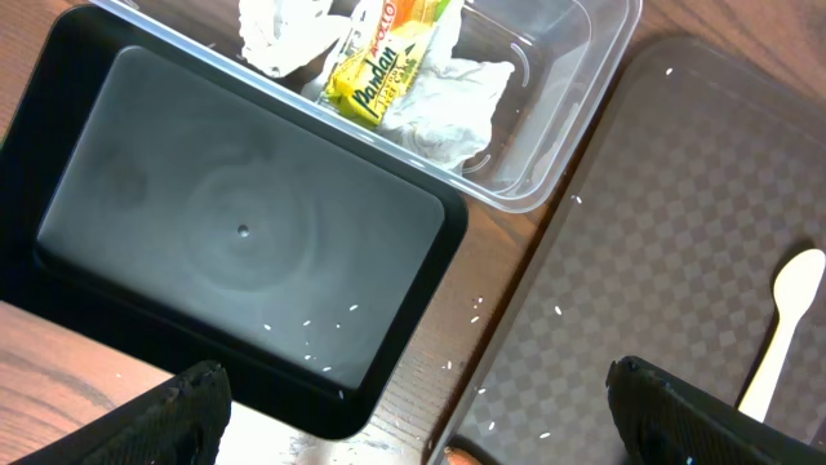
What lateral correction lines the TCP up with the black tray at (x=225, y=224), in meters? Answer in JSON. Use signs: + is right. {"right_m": -0.135}
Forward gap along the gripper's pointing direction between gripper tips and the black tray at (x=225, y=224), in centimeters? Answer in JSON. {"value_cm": 19.8}
